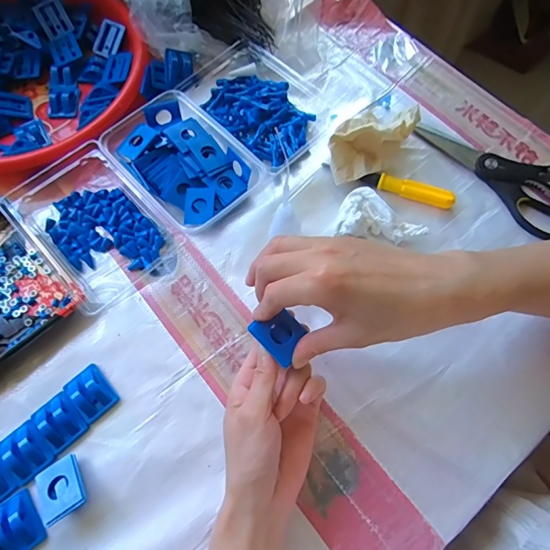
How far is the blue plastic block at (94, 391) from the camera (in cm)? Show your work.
Edges: (76, 375), (105, 413)
Actual span parallel to the image plane ≈ 4.3 cm
Span in pixels = sqrt((105 - 76)^2 + (413 - 375)^2) = 48 px
Focal length ≈ 390 px
Depth = focal length * actual span / span in pixels = 390 * 4.3 / 48 = 34.9 cm
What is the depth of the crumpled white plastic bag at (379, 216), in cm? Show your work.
Edges: (337, 214), (428, 228)
Actual span parallel to the image plane ≈ 9.5 cm
Span in pixels = sqrt((428 - 337)^2 + (228 - 214)^2) = 92 px
Depth = focal length * actual span / span in pixels = 390 * 9.5 / 92 = 40.3 cm
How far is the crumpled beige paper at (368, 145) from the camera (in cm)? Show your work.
Edges: (329, 150), (420, 118)
Actual span parallel to the image plane ≈ 10.5 cm
Span in pixels = sqrt((420 - 329)^2 + (150 - 118)^2) = 96 px
Depth = focal length * actual span / span in pixels = 390 * 10.5 / 96 = 42.7 cm
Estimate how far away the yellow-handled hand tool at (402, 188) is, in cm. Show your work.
Edges: (362, 176), (454, 203)
Actual span parallel to the image plane ≈ 10.4 cm
Span in pixels = sqrt((454 - 362)^2 + (203 - 176)^2) = 96 px
Depth = focal length * actual span / span in pixels = 390 * 10.4 / 96 = 42.2 cm
